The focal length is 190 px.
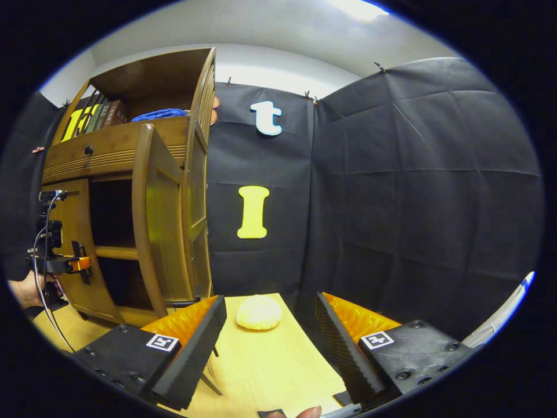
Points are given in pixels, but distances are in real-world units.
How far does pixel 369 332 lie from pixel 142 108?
44.02 inches

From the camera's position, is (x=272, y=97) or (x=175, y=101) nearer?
(x=175, y=101)

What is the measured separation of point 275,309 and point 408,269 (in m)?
0.538

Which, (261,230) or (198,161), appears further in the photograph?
(261,230)

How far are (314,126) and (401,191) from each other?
0.805 meters

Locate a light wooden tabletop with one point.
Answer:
(256,366)

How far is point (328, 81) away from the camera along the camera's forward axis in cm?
128.2

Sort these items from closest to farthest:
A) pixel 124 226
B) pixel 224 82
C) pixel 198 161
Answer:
pixel 198 161 → pixel 124 226 → pixel 224 82

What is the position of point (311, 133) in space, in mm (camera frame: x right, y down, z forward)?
(230, -576, 1152)

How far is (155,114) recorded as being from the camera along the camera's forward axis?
404mm

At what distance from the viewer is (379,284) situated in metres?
0.674

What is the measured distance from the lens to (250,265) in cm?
105.3

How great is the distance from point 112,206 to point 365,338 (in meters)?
0.953

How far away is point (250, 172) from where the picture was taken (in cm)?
100.8

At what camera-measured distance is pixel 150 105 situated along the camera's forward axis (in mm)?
624

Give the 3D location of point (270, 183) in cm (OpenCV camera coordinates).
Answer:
(-4.4, -16.5, 105.8)

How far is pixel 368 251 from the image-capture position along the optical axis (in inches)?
29.73

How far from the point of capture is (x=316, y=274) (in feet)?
3.520
